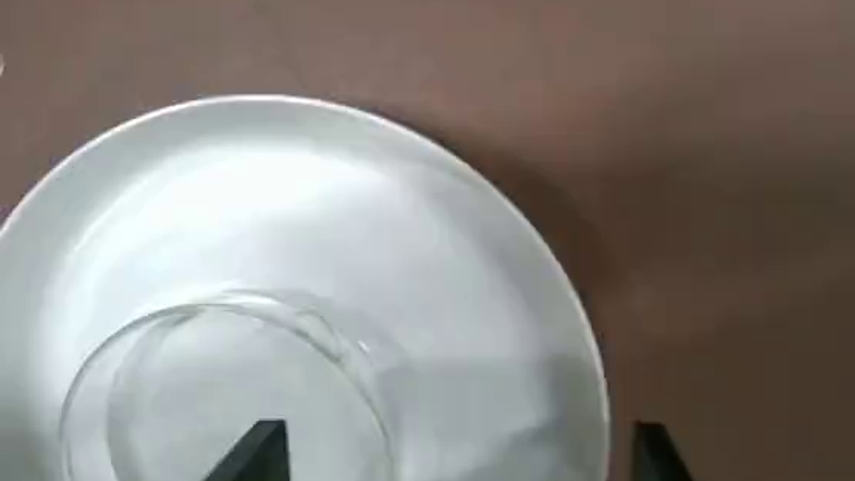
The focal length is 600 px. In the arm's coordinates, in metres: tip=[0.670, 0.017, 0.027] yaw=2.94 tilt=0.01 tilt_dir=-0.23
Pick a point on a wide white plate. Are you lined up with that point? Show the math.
Wide white plate: at (231, 191)
Spot straight below the gripper: (468, 409)
Offset right in the picture ≈ -0.066 m
Offset up in the picture ≈ 0.062 m
Picture right, in the arm's axes = (cos(yaw), sin(yaw)) = (cos(2.94), sin(2.94)) = (-0.980, 0.200)
Picture up, in the arm's axes = (-sin(yaw), cos(yaw)) = (-0.200, -0.980)
Move = offset right · picture right + offset up · picture up = -0.066 · (-0.980, 0.200) + 0.062 · (-0.200, -0.980) = (0.052, -0.074) m
New position = tip + move = (0.670, 0.017) + (0.052, -0.074) = (0.722, -0.057) m
Length of the move = √(0.052² + (-0.074)²) = 0.090 m
Lined up (within 0.02 m)? 0.090 ≥ 0.02, so no
